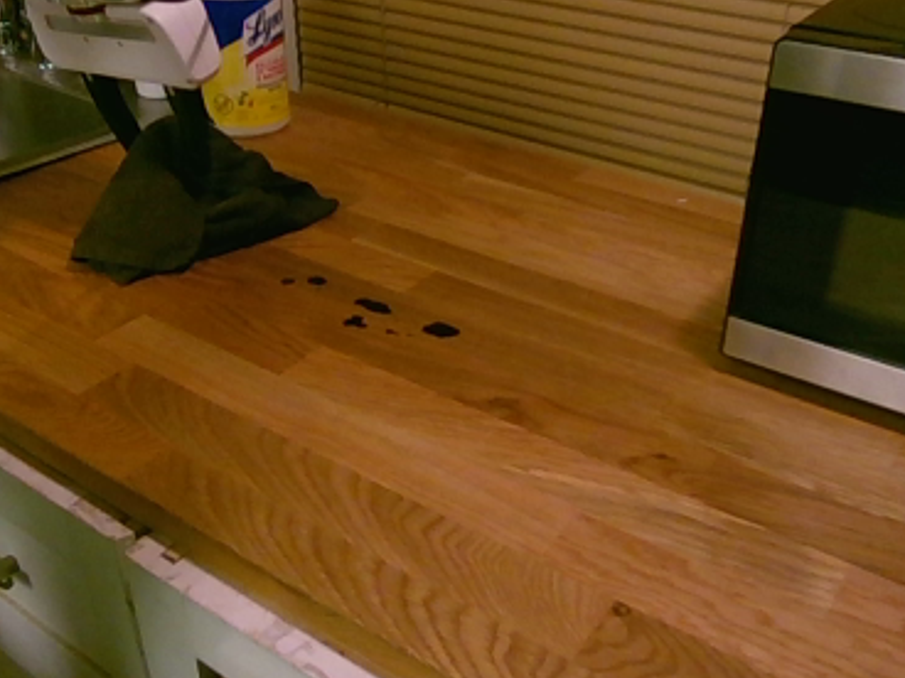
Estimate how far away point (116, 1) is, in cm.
74.3
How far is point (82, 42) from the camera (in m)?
0.832
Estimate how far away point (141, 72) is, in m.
0.808
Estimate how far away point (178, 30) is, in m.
0.757
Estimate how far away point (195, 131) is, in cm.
84.8
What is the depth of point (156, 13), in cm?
74.4
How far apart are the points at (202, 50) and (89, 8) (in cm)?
9.9
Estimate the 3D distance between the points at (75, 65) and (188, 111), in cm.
12.1
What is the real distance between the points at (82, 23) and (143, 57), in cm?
7.3
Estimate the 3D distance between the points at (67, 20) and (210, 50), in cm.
14.5
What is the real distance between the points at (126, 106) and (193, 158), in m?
0.097
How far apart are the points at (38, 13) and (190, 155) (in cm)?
17.7
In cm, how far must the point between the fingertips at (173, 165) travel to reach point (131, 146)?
4.6
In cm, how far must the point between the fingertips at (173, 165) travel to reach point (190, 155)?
5.6
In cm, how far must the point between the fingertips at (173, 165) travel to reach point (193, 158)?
5.6
